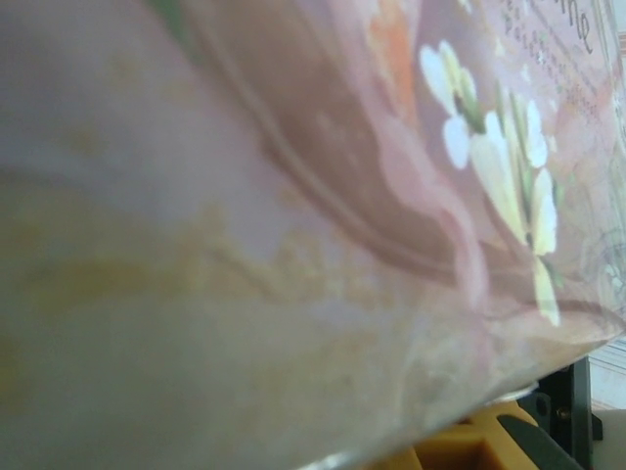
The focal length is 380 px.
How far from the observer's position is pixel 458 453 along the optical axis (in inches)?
2.11
